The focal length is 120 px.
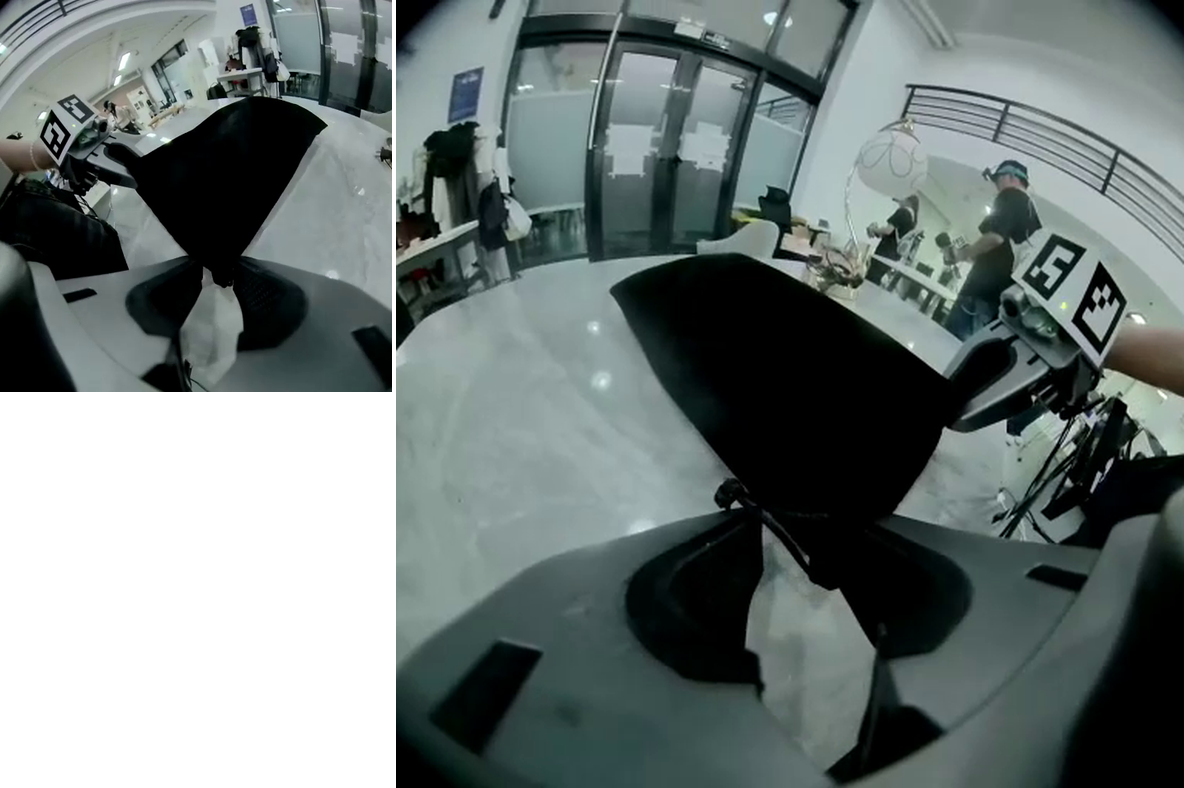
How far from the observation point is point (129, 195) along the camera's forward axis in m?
0.30

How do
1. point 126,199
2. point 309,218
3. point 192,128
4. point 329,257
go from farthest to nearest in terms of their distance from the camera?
point 192,128
point 126,199
point 309,218
point 329,257

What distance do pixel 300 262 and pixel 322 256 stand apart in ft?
0.09

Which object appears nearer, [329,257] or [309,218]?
[329,257]

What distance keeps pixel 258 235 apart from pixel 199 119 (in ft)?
1.53

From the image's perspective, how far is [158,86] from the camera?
13.469 ft

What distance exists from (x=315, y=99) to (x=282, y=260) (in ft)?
10.73

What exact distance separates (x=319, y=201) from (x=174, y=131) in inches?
19.28

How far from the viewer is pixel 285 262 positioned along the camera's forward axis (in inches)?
4.06

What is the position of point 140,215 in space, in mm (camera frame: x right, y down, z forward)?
(-109, 37, 241)

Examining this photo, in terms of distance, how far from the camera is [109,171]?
0.565 feet

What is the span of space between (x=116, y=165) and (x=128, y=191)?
145mm

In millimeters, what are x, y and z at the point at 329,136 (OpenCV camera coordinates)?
(281, -134, 162)

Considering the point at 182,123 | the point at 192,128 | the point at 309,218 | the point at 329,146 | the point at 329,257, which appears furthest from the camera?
the point at 182,123

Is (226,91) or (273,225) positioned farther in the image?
(226,91)

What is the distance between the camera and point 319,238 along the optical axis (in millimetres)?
96

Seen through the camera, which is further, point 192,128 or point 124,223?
point 192,128

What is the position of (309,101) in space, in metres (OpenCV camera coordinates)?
(2.226, -2.002, 1.520)

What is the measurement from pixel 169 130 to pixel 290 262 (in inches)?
21.87

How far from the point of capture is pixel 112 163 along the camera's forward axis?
0.18 m

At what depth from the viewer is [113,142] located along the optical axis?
0.674 ft

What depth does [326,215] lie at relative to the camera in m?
0.10

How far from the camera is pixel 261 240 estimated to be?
129 millimetres
